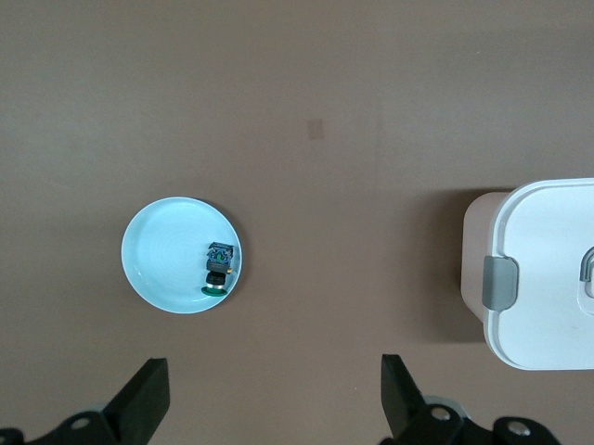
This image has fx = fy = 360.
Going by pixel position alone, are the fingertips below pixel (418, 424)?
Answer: no
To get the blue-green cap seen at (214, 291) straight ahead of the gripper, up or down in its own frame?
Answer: down
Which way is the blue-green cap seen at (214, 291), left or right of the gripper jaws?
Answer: left
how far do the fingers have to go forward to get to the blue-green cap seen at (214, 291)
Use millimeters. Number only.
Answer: 380
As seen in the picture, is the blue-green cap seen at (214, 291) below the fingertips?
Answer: no
